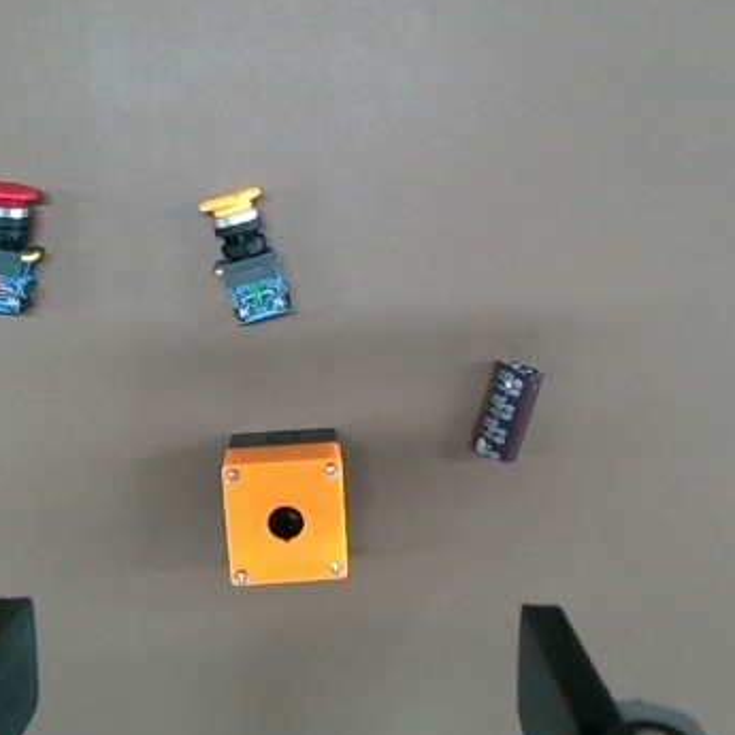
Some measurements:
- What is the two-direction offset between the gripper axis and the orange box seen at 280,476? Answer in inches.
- left: 0.9 inches, then down: 2.7 inches
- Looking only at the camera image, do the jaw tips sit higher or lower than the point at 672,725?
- higher
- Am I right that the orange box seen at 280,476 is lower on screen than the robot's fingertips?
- no
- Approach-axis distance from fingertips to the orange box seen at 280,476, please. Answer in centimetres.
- approx. 32.6 centimetres
